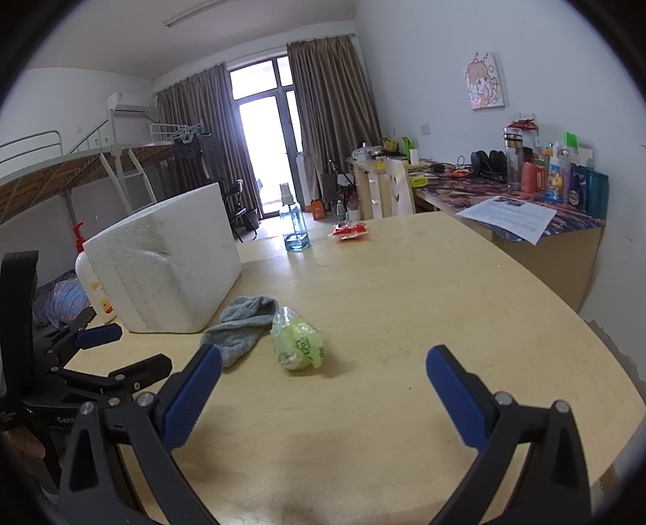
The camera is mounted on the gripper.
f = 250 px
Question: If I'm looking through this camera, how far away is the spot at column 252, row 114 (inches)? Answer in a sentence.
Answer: The spot at column 252, row 114 sits 123.7 inches from the camera.

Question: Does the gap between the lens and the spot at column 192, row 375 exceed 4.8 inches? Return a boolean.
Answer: false

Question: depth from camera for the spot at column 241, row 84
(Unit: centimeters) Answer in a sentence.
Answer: Measured from the camera, the spot at column 241, row 84 is 287.3 centimeters away.

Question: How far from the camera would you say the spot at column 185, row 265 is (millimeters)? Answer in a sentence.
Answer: The z-distance from the camera to the spot at column 185, row 265 is 261 millimeters.

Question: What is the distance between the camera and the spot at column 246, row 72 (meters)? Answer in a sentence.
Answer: From where the picture was taken, the spot at column 246, row 72 is about 2.779 meters away.

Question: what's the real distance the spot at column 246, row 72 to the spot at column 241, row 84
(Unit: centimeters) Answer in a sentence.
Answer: The estimated distance from the spot at column 241, row 84 to the spot at column 246, row 72 is 22.5 centimeters.

